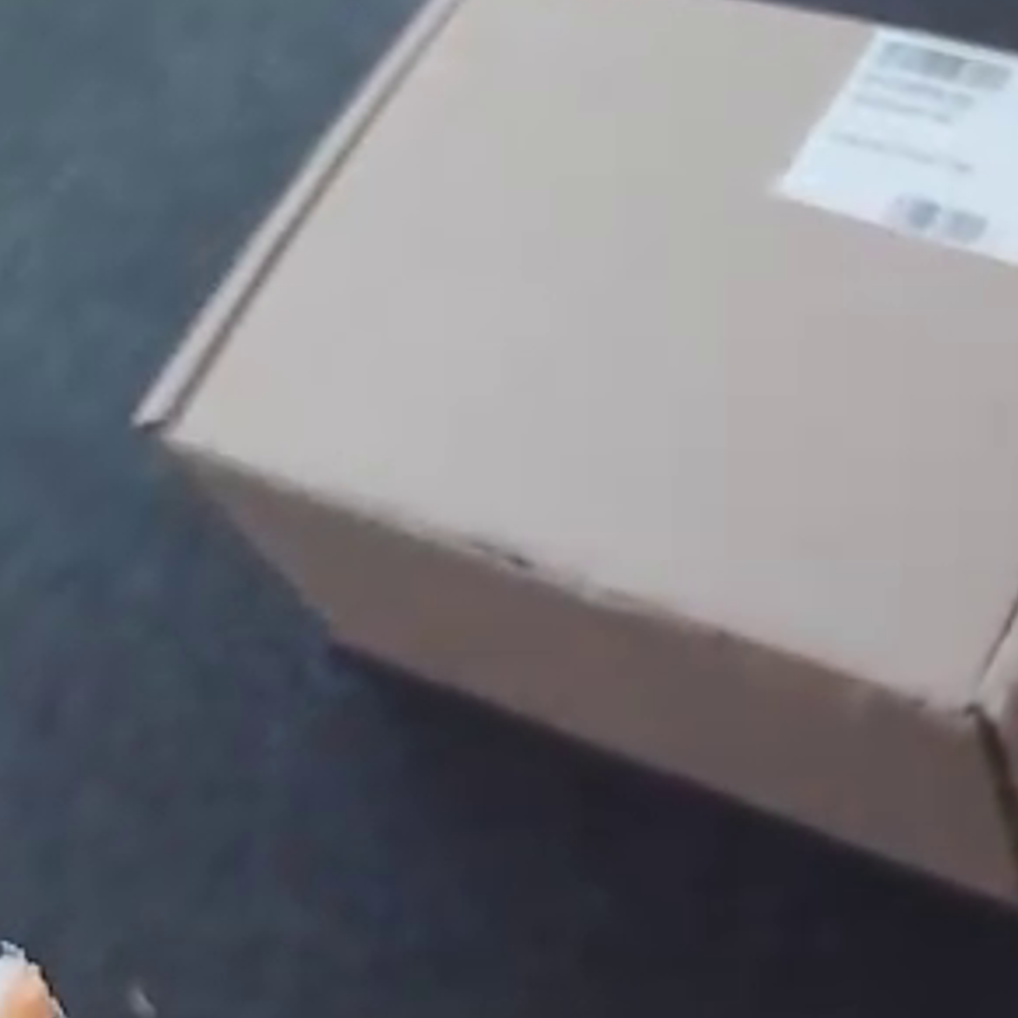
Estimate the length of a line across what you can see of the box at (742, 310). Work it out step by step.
Physical size: about 15.0 cm
Edge pixels: (577, 737), (854, 22)
Size in pixels = sqrt((854 - 577)^2 + (737 - 22)^2) = 767 px
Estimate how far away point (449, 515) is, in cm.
31.4
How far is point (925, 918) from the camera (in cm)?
36.3
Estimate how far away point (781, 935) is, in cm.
36.8
